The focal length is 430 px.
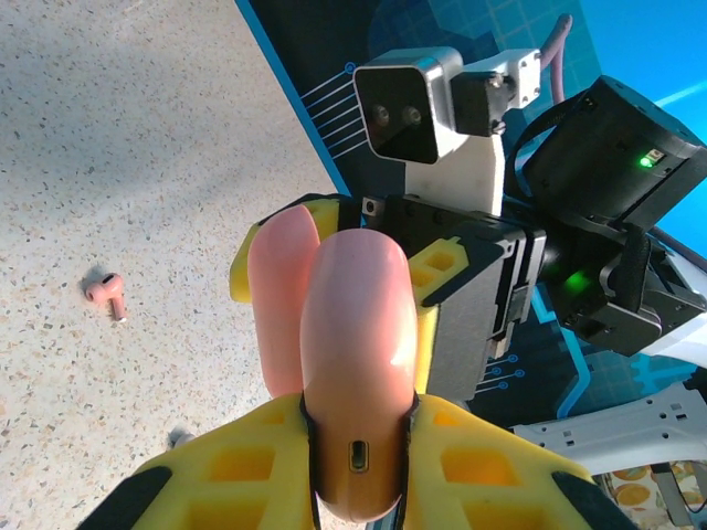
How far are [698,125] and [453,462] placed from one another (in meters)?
0.727

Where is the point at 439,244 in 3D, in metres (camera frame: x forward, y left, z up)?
(0.159, -0.032, 0.007)

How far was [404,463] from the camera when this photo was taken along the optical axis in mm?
80

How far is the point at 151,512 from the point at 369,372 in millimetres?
36

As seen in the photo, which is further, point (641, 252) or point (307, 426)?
point (641, 252)

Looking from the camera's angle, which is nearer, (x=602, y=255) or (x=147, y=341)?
(x=602, y=255)

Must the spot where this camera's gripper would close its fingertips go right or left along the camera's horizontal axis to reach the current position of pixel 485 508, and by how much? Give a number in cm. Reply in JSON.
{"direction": "right", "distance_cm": 1.7}

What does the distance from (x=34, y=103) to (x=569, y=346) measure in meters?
0.813

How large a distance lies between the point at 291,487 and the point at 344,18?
2.320 ft

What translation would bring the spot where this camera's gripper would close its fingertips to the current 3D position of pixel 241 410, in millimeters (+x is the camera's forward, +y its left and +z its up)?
(258, 93, -85)

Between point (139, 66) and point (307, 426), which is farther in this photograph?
point (139, 66)

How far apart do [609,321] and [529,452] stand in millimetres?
205

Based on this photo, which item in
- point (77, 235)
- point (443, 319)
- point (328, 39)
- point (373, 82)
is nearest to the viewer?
point (443, 319)

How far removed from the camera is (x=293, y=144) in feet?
1.989

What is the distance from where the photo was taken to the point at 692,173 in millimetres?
205

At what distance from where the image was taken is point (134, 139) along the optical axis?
35.2cm

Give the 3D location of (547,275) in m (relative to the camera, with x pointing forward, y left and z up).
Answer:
(0.245, -0.111, -0.006)

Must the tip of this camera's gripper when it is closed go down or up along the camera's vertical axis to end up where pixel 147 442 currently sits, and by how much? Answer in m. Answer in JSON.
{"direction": "down", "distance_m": 0.080}

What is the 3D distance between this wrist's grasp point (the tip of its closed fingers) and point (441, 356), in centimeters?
5.4

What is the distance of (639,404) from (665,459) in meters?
0.078

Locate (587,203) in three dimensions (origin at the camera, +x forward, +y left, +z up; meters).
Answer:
(0.213, -0.116, 0.030)

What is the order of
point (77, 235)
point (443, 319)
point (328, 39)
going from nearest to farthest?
point (443, 319), point (77, 235), point (328, 39)

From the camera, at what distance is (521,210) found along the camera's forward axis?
0.229 metres

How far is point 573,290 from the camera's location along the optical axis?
0.251m

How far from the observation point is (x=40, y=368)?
23.5 cm

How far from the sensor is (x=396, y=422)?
0.244 feet

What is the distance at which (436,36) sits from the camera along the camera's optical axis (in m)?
0.623
